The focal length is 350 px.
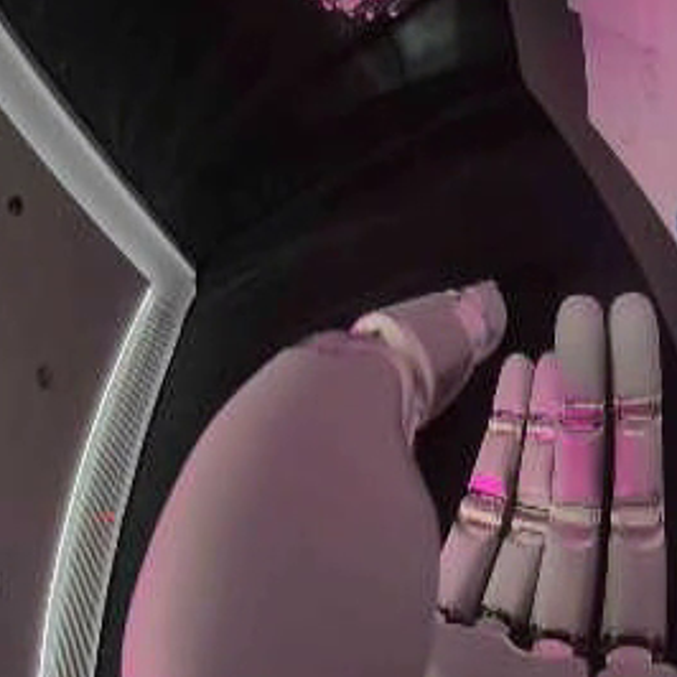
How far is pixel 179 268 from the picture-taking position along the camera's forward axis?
1862 millimetres

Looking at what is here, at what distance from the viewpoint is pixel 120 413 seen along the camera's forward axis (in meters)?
1.588

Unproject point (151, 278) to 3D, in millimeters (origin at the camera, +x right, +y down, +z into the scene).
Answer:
(-1005, -284, 1756)

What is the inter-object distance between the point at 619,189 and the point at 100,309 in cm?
197.9

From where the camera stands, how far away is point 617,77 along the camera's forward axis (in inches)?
8.81

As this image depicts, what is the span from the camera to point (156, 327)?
5.722ft

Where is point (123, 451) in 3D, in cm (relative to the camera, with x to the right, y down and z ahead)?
(-111.9, 40.7, 157.4)

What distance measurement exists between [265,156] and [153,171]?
684 millimetres

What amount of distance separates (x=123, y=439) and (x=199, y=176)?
107.1 centimetres

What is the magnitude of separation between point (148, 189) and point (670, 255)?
204.1 centimetres

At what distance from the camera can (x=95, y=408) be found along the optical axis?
1514 mm

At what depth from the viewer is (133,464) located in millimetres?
1601

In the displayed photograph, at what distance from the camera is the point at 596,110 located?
0.299 meters

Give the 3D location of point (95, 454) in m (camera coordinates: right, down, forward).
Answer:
(-1.234, 0.394, 1.483)

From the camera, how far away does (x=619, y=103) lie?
235mm

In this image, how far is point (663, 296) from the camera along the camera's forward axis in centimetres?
24.0

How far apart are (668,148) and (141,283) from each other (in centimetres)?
200.8
